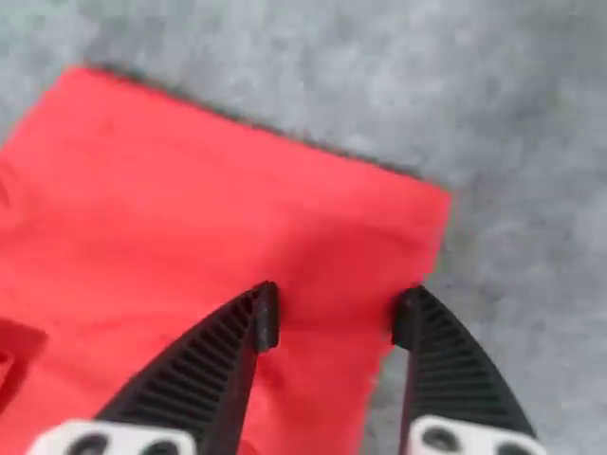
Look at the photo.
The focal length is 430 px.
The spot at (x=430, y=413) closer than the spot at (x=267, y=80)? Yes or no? Yes
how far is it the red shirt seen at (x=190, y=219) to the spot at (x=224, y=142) Approximately 0.9 in
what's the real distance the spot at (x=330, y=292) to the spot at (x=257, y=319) Approximately 1.0 in
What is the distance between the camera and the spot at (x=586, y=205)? Approximately 5.1 in
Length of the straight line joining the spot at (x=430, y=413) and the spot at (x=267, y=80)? Approximately 3.4 in
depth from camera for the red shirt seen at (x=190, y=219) Approximately 4.5 in
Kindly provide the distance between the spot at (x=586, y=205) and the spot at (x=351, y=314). Approximately 3.1 in
